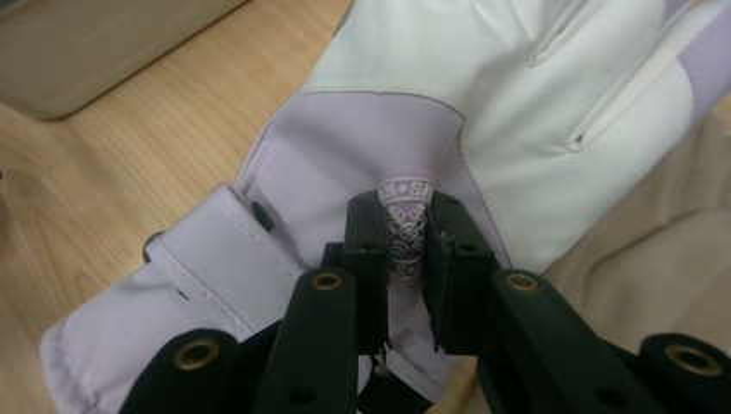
Roughly how far is the point at [335, 111] from the point at [624, 156] in the actual scene?

101 mm.

please estimate depth for the point at [335, 111]

96 mm.

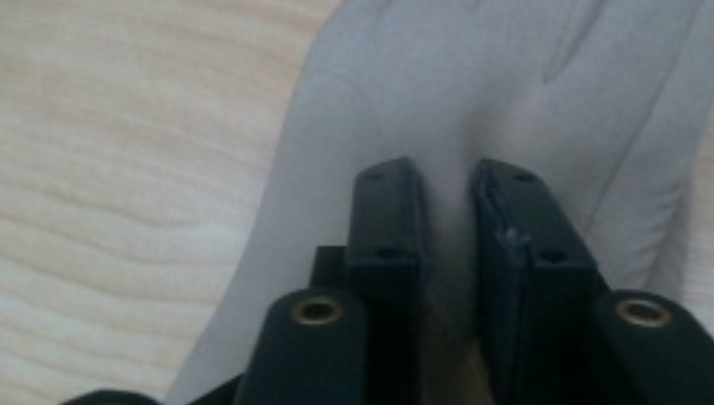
Roughly how far is the point at [93, 163] from the point at [192, 209] in the actual scene?

34 mm.

please estimate depth for the point at [96, 96]

179 mm.

